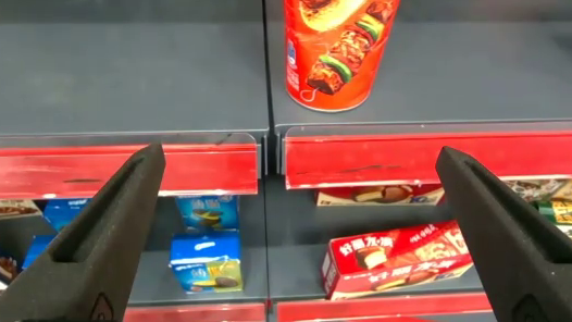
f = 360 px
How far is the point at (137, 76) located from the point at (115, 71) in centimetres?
Approx. 2.0 cm.

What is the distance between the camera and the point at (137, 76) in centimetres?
Approx. 27.2 cm.

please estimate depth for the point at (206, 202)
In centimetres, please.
Approx. 49.3 cm.

